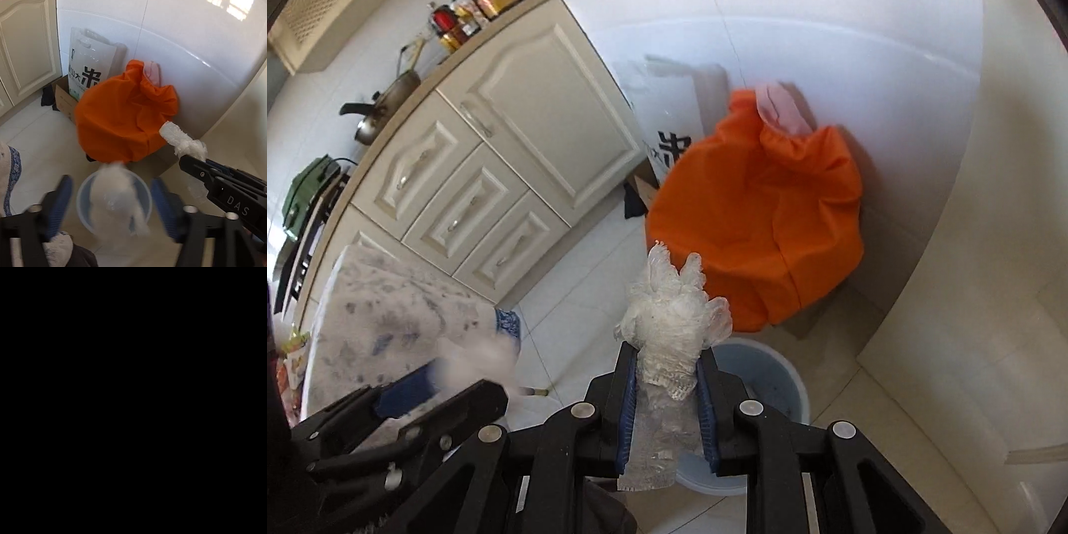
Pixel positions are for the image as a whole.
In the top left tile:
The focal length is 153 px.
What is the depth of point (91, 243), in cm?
60.6
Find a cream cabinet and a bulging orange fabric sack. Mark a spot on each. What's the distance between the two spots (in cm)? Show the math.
Cream cabinet: at (21, 42), depth ≈ 56.5 cm
Bulging orange fabric sack: at (127, 116), depth ≈ 52.4 cm
Offset in the image plane ≈ 67.6 cm
Depth offset = 56.5 − 52.4 = 4.1 cm
Total distance = √(offset in the image plane² + depth offset²) = √(67.6² + 4.1²) = 67.7 cm
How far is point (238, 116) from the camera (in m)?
0.273
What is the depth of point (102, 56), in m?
0.500
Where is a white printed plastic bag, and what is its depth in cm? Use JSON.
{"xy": [86, 67], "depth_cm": 56.3}
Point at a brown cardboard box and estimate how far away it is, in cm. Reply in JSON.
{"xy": [63, 99], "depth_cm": 78.3}
